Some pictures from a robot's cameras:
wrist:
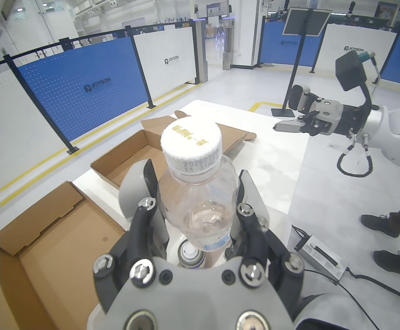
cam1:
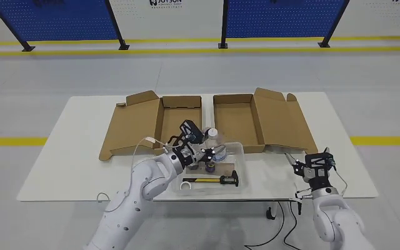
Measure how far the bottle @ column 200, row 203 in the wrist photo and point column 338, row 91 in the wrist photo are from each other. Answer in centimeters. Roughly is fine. Somewhere around 388 cm.
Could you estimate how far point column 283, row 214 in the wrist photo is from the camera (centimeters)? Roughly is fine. Depth: 26 cm.
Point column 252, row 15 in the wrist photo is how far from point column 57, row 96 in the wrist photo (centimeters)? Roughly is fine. Just about 408 cm.
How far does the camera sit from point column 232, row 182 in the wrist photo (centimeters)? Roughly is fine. Maybe 11 cm.
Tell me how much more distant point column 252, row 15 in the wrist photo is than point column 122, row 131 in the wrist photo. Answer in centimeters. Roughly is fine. 82 cm behind.
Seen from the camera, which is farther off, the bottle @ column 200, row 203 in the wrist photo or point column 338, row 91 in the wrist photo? Point column 338, row 91 in the wrist photo, it's more distant.
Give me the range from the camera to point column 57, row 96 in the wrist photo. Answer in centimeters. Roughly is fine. 165 cm from the camera.
